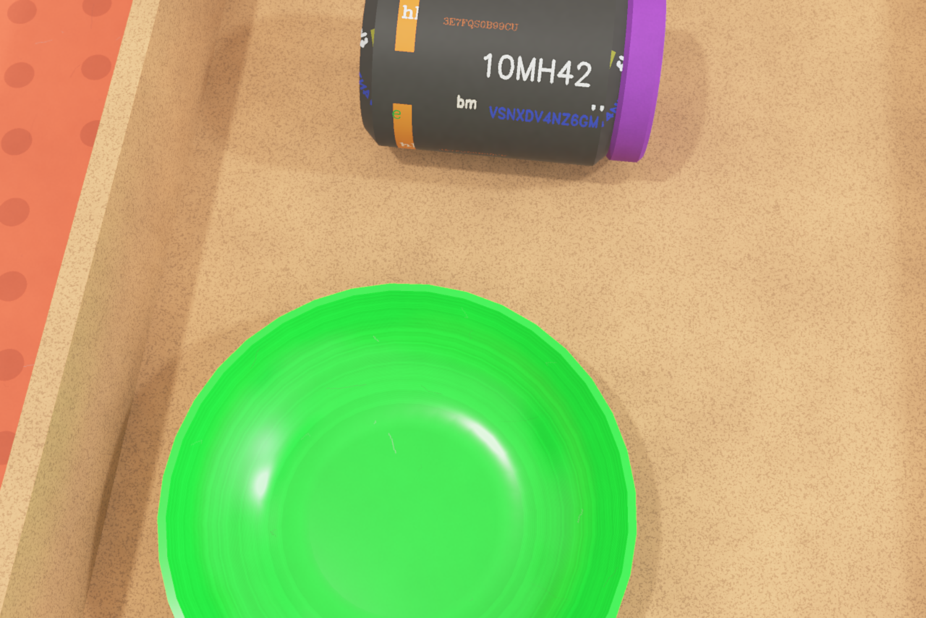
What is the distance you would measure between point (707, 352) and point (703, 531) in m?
0.074

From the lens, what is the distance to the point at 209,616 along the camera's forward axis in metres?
0.377

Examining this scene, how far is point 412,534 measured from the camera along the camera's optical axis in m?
0.410

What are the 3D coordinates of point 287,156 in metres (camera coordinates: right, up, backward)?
(-0.079, 0.068, -0.474)

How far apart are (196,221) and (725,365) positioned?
235 millimetres

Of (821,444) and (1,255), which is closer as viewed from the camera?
(821,444)

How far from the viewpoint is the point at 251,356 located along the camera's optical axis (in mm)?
405

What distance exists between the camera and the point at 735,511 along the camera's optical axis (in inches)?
16.38

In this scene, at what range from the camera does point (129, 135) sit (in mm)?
401

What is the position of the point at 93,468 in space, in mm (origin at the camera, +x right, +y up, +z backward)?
(-139, -60, -399)

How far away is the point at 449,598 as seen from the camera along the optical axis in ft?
1.316

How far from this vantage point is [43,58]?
0.497m

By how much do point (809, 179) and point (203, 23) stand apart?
0.279m

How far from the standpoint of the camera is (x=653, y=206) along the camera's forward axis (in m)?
0.464

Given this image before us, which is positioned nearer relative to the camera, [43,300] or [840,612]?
[840,612]

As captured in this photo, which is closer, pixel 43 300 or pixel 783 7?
pixel 43 300

